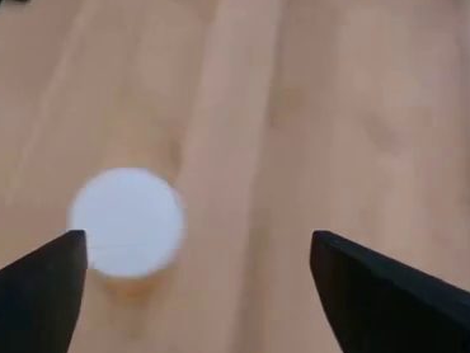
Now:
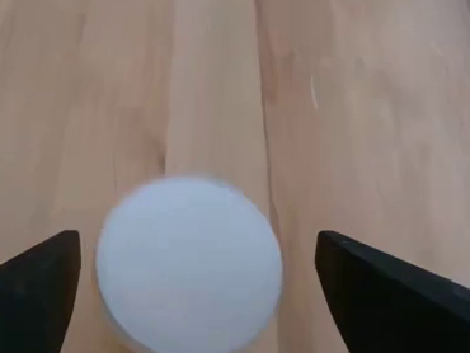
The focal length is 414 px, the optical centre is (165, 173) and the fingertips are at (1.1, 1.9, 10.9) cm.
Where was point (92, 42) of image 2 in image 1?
[142, 60]
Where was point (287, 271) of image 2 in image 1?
[252, 263]
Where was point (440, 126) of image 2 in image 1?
[410, 163]
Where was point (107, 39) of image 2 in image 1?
[154, 59]
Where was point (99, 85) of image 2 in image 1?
[142, 94]
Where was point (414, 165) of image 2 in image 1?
[378, 192]
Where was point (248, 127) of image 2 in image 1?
[249, 142]
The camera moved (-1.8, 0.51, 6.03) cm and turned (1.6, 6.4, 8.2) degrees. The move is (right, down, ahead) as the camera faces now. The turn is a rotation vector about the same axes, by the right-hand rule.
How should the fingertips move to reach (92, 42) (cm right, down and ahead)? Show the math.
Match in image 1: (142, 60)
Lens distortion: small
Without the rotation = (142, 60) rotated by (-1.6, -6.4, -8.2) degrees = (80, 79)
Shift in y = 79 - 42 = 37 px
Pixels from centre = 79 - 173 = -94 px
Depth = (focal length * move down - pixels from centre * move ahead) / shift = (414 * 0.51 - (-94) * 6.03) / 37 = (211.14 - (-566.82)) / 37 = 777.96 / 37 = 21.0 cm
Right of the camera = (x - centre x) * depth / focal length = (92 - 165) * 21.0 / 414 = -3.7 cm
Down from the camera = (y - centre y) * depth / focal length = (42 - 173) * 21.0 / 414 = -6.6 cm
Offset = (right, down, depth) - fingertips = (-3.7, -6.6, 21.0) - (1.1, 1.9, 10.9) = (-4.8, -8.5, 10.1) cm
Between the fingers? no
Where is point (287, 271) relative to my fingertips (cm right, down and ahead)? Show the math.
Match in image 1: (252, 263)
Lens distortion: small
Without the rotation = (252, 263) rotated by (-1.6, -6.4, -8.2) degrees = (218, 263)
Shift in x = 218 - 287 = -69 px
Pixels from centre = 218 - 165 = 53 px
Depth = (focal length * move right - pixels from centre * move ahead) / shift = (414 * (-1.8) - 53 * 6.03) / (-69) = (-745.2 - 319.59) / (-69) = -1064.79 / (-69) = 15.4 cm
Right of the camera = (x - centre x) * depth / focal length = (287 - 165) * 15.4 / 414 = 4.5 cm
Down from the camera = (y - centre y) * depth / focal length = (271 - 173) * 15.4 / 414 = 3.6 cm
Offset = (right, down, depth) - fingertips = (4.5, 3.6, 15.4) - (1.1, 1.9, 10.9) = (3.4, 1.7, 4.5) cm
Between the fingers? no
